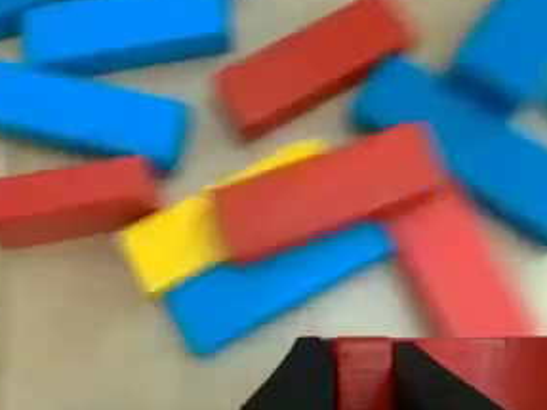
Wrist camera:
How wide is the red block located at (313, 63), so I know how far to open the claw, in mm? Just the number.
26

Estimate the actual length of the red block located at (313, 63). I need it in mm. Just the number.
75

